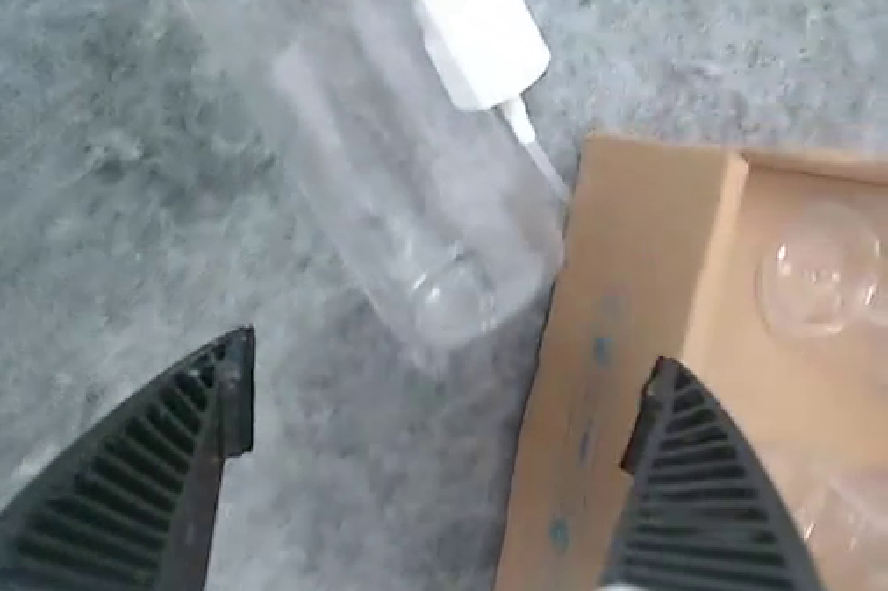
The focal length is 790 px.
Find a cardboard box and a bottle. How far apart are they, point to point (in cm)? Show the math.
Cardboard box: pixel (671, 225), depth ≈ 16.3 cm
Bottle: pixel (437, 213), depth ≈ 19.5 cm
Difference across the image ≈ 4.4 cm
Depth difference = 19.5 - 16.3 = 3.2 cm
Total distance = sqrt(difference across the image^2 + depth difference^2) = sqrt(4.4^2 + 3.2^2) = 5.4 cm
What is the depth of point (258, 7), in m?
0.179
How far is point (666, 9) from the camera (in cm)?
20.6
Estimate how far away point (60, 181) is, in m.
0.172
